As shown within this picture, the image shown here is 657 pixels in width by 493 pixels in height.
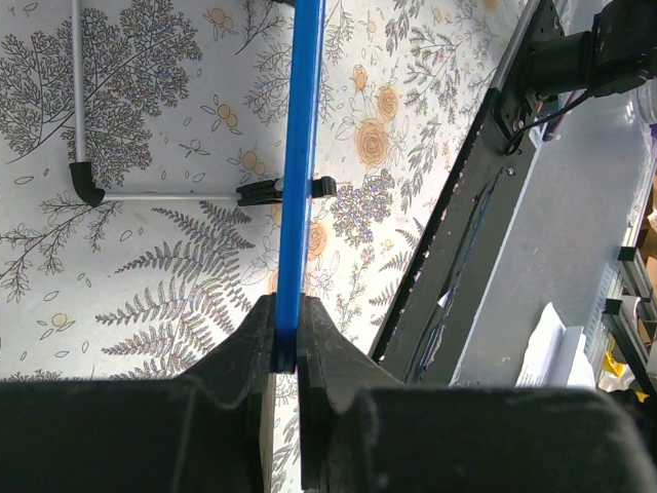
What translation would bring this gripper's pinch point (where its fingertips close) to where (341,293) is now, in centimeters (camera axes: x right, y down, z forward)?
(2.3, 1.9, 22.8)

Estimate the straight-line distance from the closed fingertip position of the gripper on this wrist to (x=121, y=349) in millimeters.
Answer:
161

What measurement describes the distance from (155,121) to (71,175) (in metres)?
0.06

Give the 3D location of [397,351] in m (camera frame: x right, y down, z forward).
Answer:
(0.066, 0.102, 0.431)

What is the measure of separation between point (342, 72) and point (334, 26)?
1.40 inches

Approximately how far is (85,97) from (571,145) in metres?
0.66

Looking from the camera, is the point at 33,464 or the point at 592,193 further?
the point at 592,193

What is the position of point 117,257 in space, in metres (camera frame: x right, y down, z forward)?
(-0.124, 0.006, 0.251)

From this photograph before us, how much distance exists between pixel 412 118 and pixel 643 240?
0.88 meters

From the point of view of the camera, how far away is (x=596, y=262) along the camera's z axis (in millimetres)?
778

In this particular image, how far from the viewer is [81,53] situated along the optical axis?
232mm

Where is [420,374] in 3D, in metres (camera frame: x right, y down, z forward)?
(0.093, 0.130, 0.455)

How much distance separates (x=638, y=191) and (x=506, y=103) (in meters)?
0.55

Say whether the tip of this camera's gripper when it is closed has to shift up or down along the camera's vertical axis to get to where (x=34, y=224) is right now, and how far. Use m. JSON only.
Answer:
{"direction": "up", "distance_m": 0.032}

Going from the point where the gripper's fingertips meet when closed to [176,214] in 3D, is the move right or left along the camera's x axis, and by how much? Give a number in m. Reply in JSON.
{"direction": "left", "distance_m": 0.084}

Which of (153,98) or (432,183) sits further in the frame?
(432,183)

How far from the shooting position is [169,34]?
26.4cm

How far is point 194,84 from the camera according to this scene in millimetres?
277

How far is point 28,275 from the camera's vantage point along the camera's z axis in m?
0.22

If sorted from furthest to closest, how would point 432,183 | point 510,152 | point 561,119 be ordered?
point 561,119, point 510,152, point 432,183

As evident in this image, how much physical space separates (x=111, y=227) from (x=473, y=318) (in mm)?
410

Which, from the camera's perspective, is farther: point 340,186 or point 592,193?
point 592,193

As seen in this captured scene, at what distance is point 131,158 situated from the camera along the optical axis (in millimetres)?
253

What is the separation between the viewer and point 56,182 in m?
0.23

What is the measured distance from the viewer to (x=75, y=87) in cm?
23.0

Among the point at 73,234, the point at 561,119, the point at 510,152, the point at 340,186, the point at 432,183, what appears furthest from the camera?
the point at 561,119

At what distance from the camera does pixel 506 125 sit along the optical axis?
1.741 ft
